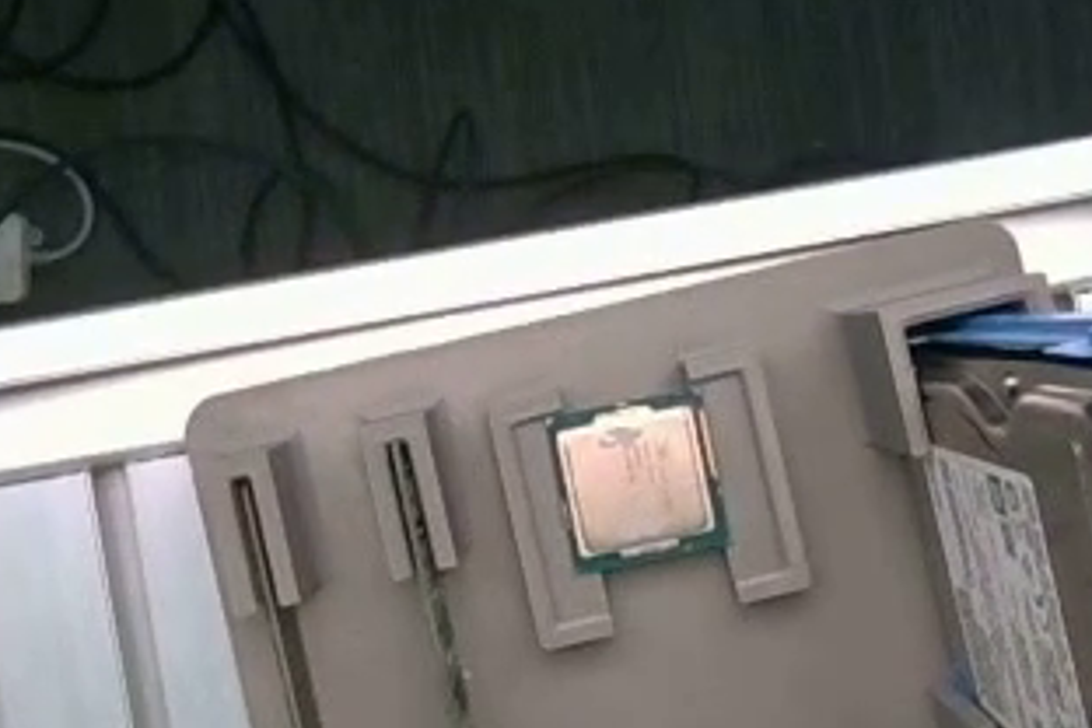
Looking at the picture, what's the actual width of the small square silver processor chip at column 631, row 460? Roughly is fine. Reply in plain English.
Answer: The span of the small square silver processor chip at column 631, row 460 from edge to edge is 3 centimetres.
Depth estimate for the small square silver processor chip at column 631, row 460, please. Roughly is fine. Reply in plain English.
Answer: Relative to the camera, the small square silver processor chip at column 631, row 460 sits at a depth of 32 centimetres.
